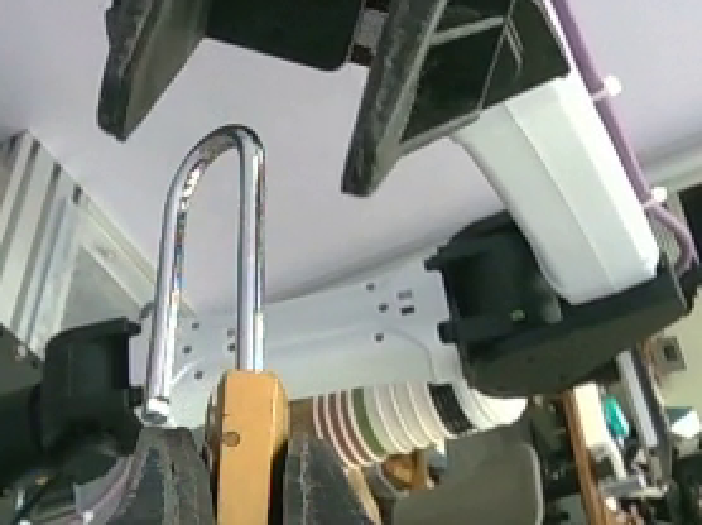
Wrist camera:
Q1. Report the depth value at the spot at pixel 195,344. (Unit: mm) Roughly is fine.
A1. 603 mm

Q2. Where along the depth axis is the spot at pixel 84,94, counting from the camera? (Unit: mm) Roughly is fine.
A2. 840 mm

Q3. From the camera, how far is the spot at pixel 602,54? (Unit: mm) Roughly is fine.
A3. 832 mm

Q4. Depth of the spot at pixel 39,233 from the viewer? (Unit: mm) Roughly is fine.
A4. 826 mm

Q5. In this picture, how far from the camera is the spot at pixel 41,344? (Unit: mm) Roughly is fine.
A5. 764 mm

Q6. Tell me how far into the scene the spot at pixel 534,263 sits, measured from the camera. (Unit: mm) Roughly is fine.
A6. 524 mm

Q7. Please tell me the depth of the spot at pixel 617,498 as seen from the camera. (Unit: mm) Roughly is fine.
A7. 3244 mm

